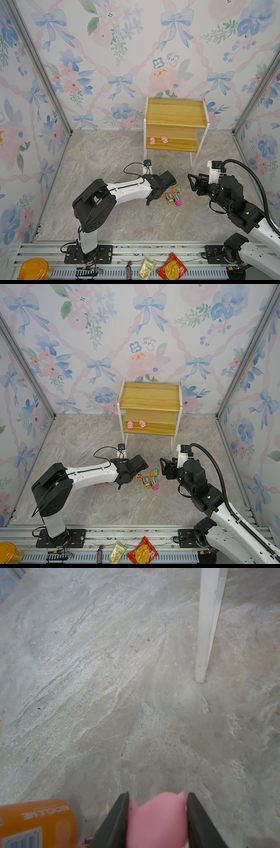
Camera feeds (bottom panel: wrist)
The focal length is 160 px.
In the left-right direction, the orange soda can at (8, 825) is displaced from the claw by 10.4 cm left.
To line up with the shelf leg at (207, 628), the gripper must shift right.
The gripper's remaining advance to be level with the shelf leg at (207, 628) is 9.2 cm.
